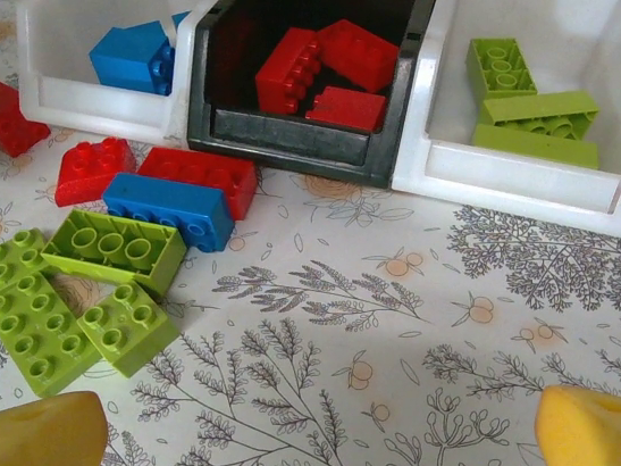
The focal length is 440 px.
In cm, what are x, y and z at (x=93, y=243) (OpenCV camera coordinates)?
(-11.3, 0.6, 23.0)

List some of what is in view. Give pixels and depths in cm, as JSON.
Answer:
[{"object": "loose lime bricks", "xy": [40, 321], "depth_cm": 21.7}, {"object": "black tray", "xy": [291, 141], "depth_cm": 24.6}]

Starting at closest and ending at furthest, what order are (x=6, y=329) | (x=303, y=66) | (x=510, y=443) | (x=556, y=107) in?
(x=510, y=443) → (x=6, y=329) → (x=556, y=107) → (x=303, y=66)

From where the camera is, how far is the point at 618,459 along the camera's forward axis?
69mm

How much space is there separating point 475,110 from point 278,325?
0.661 ft

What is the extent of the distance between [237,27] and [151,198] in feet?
0.384

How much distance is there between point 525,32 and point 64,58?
0.318 meters

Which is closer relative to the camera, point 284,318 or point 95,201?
point 284,318

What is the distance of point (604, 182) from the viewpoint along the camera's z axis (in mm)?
207

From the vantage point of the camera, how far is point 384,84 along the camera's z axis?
31.3 cm

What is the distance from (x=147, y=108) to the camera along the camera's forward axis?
0.265 meters

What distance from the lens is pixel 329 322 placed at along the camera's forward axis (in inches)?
8.62

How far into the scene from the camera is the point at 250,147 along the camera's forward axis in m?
0.252

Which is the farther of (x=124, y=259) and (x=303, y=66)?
(x=303, y=66)

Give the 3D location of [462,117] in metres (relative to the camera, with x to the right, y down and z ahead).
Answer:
(0.104, -0.079, 0.303)

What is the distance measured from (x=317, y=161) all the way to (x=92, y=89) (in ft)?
0.488

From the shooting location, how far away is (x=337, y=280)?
0.233 meters

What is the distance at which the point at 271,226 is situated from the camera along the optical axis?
0.257m
